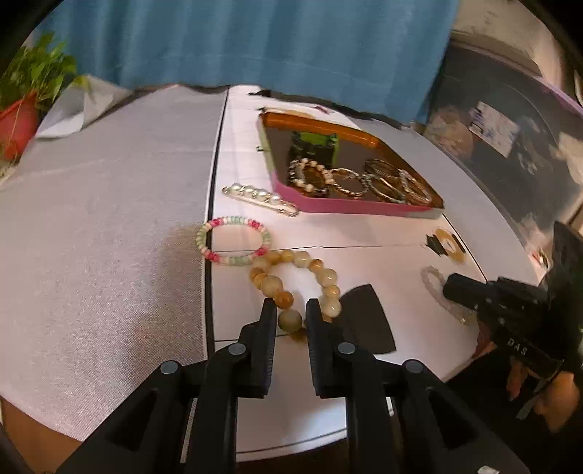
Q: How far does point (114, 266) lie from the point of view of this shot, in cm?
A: 12.9 cm
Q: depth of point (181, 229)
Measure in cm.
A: 16.6 cm
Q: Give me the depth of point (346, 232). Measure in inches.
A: 8.1 in
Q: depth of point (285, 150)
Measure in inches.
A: 11.6 in
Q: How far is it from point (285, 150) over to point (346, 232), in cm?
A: 16.1 cm
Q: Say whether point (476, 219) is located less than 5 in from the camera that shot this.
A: no
